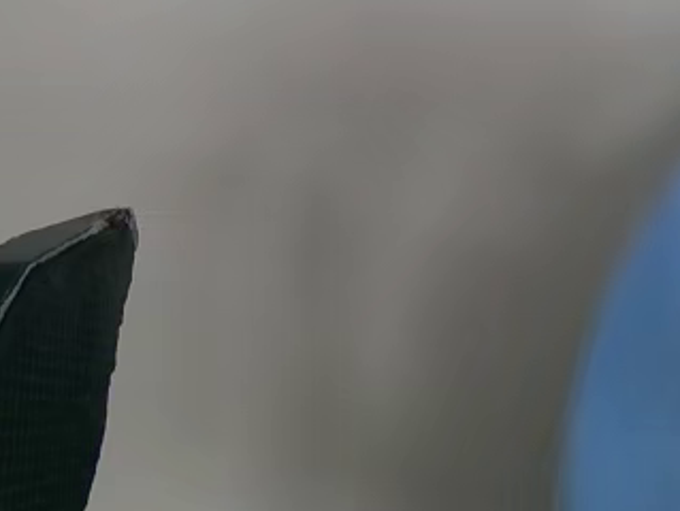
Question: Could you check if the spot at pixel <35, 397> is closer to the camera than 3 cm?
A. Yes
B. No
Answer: B. No

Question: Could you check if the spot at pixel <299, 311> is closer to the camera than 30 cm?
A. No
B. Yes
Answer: B. Yes

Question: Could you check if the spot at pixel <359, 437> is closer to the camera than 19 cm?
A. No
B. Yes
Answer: B. Yes

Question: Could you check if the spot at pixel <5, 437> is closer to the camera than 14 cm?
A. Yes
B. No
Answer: A. Yes

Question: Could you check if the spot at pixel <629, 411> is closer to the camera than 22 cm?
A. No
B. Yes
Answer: B. Yes

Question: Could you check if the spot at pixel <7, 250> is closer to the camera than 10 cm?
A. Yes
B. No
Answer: A. Yes

